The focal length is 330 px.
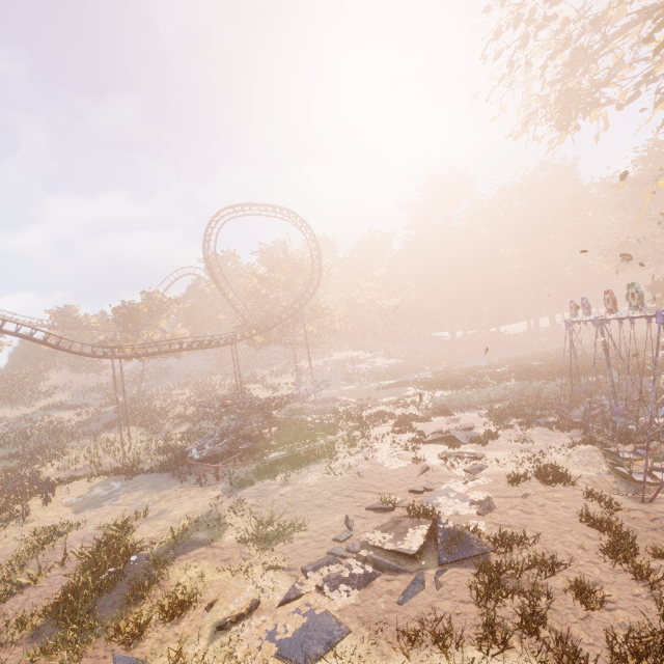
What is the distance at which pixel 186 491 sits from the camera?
1848 cm

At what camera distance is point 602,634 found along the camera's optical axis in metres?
6.81

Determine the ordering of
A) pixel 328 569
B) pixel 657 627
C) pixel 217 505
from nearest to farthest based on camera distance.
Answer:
pixel 657 627 → pixel 328 569 → pixel 217 505

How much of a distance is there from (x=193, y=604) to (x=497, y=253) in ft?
229

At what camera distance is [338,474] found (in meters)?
16.8

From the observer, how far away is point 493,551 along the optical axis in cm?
979

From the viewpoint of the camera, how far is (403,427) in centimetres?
2245

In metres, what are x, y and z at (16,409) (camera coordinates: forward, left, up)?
(46.62, 44.37, -10.85)

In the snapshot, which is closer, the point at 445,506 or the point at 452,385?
the point at 445,506

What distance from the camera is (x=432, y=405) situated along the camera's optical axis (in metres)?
29.2

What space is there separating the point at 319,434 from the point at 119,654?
1604 cm

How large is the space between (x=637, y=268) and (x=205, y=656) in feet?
215

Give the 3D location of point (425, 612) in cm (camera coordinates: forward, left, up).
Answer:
(802, -227, -678)

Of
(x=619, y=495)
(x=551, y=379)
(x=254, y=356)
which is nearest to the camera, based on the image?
(x=619, y=495)

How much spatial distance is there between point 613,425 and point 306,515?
17.5 metres

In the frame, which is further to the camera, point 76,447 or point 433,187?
point 433,187

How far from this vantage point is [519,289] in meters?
70.6

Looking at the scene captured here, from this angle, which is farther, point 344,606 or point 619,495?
point 619,495

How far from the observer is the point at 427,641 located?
7250mm

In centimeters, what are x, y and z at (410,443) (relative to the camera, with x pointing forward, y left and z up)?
(2081, -491, -699)

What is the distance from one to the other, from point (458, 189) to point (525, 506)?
263ft

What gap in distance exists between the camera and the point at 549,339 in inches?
2790

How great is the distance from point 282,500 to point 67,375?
65.4m
